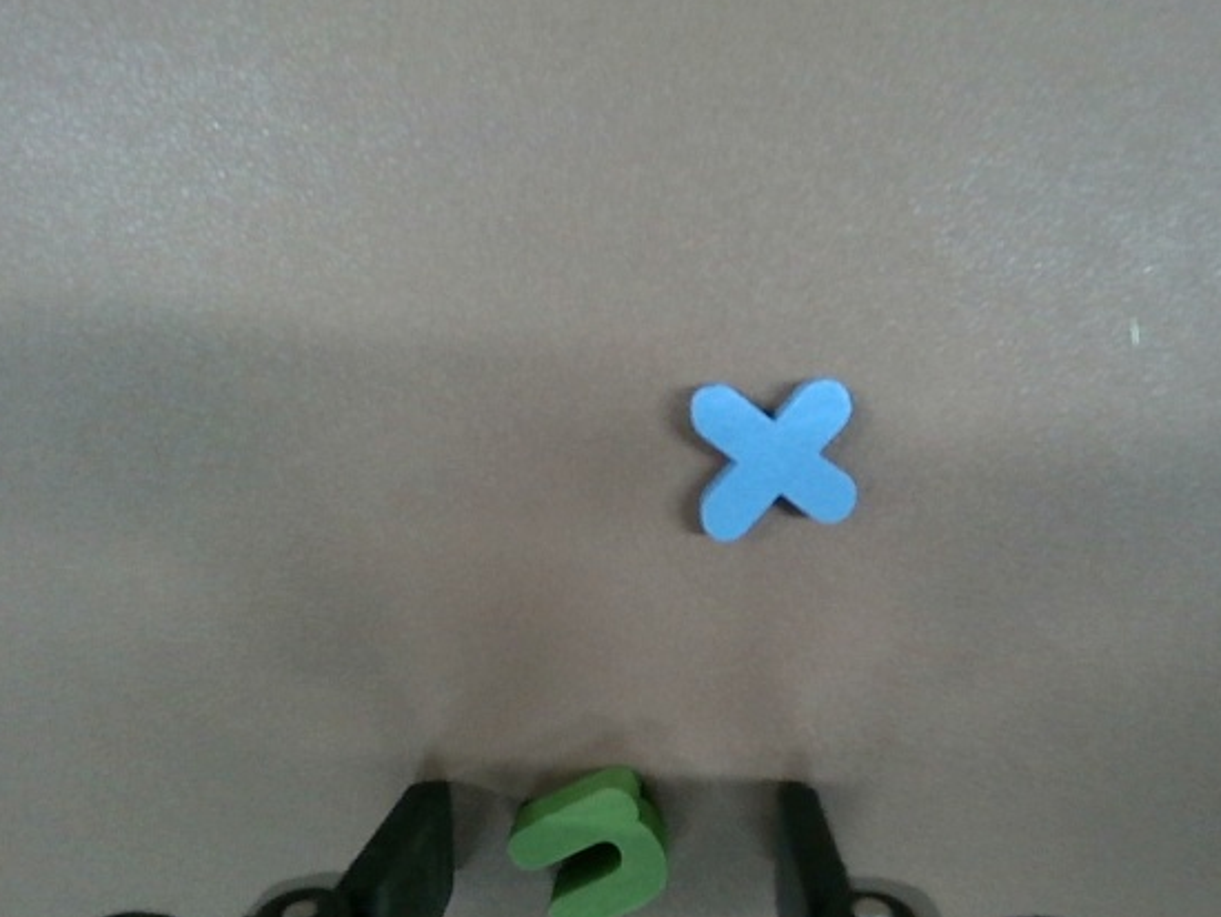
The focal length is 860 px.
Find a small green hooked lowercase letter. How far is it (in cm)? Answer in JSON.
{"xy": [598, 829], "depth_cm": 14.3}
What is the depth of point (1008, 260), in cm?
13.2
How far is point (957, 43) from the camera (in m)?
0.12
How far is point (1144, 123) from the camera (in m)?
0.13
